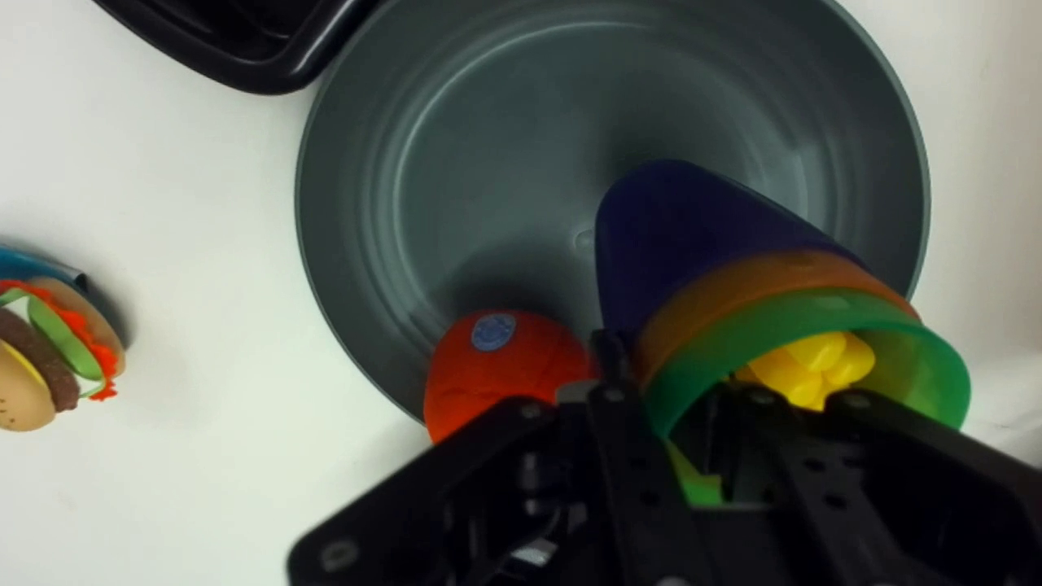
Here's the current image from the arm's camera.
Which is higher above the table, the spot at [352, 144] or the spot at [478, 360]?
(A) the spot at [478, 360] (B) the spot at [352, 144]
(A)

